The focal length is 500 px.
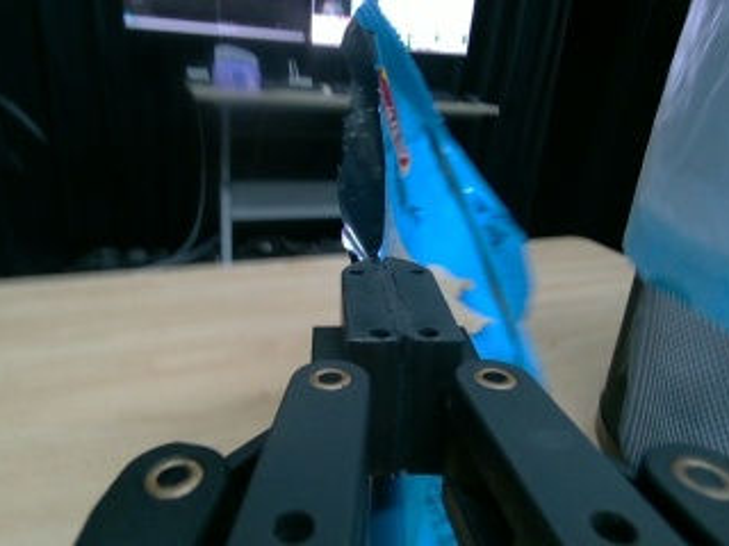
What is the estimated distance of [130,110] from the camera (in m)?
1.678

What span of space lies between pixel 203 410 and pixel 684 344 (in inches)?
11.51

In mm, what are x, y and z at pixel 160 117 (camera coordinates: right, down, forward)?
(-732, -560, 1725)

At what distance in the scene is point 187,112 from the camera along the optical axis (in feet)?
5.743

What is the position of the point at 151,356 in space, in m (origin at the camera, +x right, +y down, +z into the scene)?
(-0.166, 0.065, 0.375)

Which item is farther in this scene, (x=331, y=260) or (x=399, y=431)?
(x=331, y=260)

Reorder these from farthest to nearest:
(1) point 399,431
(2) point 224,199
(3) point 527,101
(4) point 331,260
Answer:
(3) point 527,101 → (2) point 224,199 → (4) point 331,260 → (1) point 399,431

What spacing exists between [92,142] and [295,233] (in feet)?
2.658

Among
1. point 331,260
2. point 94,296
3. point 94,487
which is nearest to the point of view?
point 94,487

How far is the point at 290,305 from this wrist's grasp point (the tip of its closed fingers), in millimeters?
365

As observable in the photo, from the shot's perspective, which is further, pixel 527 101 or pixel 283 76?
pixel 527 101

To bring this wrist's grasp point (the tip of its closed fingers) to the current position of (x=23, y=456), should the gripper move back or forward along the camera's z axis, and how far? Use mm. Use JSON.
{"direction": "forward", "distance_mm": 160}

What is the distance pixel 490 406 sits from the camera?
6.7 cm

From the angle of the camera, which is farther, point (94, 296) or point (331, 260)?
point (331, 260)

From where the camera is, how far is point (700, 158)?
23.1cm

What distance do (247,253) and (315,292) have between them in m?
1.523

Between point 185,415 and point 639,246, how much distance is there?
0.944ft

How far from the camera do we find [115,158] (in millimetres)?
1720

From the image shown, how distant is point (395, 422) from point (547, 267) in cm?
59.2

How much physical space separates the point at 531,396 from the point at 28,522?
0.916 feet

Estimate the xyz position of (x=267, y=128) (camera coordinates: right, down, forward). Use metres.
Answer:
(-0.367, -0.547, 1.847)

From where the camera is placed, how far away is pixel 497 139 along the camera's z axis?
2128 mm

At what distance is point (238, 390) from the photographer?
1.147 ft

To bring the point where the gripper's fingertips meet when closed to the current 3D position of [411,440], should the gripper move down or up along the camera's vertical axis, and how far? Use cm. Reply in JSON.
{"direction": "down", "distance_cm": 2.0}

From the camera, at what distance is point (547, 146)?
1.473 m

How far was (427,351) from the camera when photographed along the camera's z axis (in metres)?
0.080

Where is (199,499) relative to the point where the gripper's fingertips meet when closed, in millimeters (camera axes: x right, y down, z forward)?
(-20, 17, -62)
